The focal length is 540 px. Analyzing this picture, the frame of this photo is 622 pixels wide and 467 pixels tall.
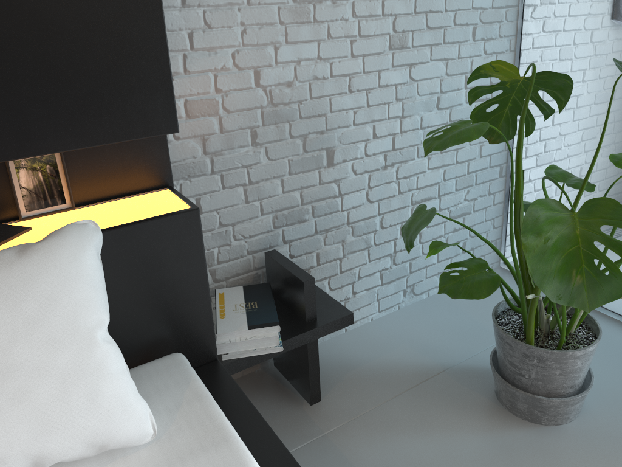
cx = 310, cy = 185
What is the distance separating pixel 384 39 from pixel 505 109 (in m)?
0.47

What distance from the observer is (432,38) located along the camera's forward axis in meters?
1.96

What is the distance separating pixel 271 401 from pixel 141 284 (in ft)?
2.40

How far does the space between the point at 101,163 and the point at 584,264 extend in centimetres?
114

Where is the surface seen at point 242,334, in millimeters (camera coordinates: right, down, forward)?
(-192, 416, 1496)

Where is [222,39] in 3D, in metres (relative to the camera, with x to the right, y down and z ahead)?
(-0.26, -0.42, 1.54)

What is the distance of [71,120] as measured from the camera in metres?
1.20

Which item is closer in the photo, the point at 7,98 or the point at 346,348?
the point at 7,98

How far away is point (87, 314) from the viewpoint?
1004 mm

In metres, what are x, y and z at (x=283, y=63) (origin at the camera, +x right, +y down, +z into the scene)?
(-0.09, -0.38, 1.66)

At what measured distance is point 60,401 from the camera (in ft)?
3.03

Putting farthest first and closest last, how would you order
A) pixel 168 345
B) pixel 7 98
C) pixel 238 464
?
pixel 168 345 > pixel 7 98 > pixel 238 464

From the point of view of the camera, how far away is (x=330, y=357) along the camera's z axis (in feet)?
6.43

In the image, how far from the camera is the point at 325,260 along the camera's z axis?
6.42ft

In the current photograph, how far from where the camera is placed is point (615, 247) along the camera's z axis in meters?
1.03

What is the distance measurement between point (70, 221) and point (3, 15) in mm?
465

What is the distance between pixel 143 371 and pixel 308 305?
537 millimetres

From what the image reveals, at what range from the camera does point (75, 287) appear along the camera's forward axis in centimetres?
101

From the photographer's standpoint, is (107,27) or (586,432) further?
(586,432)

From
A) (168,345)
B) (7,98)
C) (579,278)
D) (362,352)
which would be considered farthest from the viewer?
(362,352)

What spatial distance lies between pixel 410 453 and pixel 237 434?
2.24ft

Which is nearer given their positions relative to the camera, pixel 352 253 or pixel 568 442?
pixel 568 442

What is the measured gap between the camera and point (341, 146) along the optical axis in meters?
1.87
